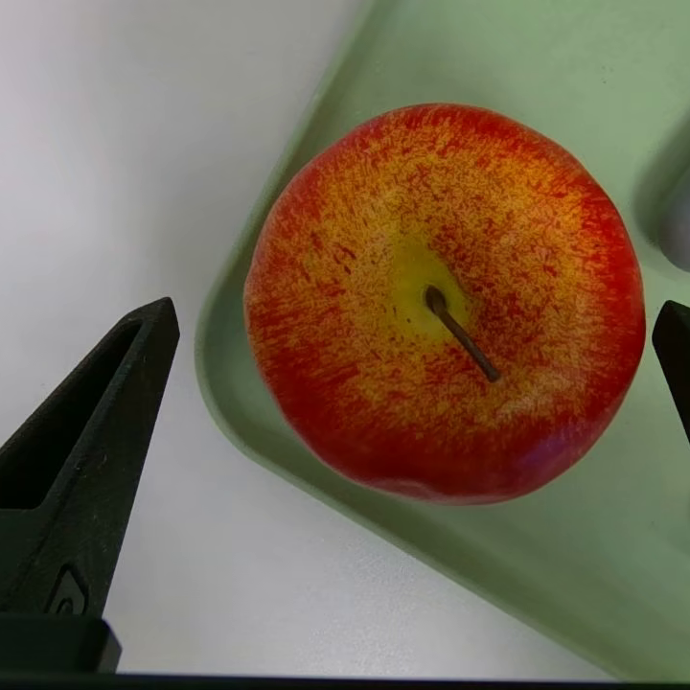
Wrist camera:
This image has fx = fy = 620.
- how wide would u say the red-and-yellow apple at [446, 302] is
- Approx. 0.068 m.
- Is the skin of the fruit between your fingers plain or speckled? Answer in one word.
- Speckled
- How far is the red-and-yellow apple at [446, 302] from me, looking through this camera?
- Approx. 0.113 m.
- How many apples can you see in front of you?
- Just one
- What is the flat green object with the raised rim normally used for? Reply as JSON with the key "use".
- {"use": "holding or carrying items"}
